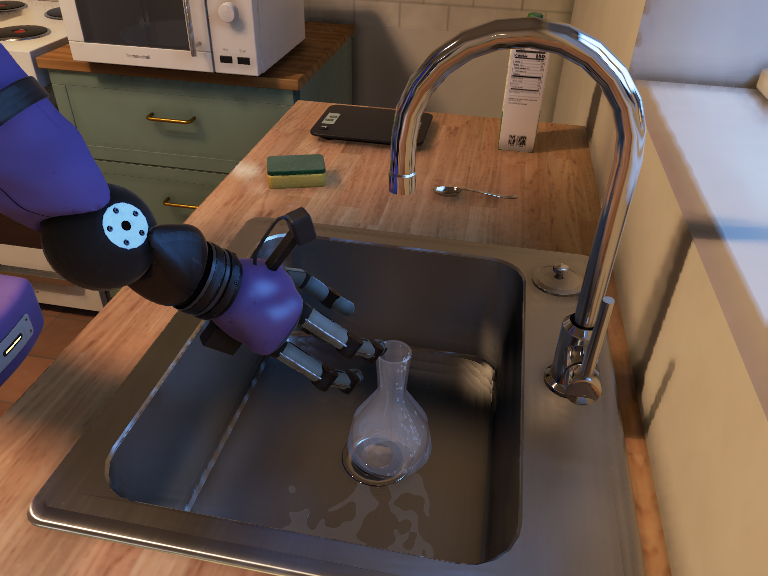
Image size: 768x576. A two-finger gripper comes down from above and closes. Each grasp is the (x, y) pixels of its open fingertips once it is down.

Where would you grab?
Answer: [[429, 191], [470, 193]]

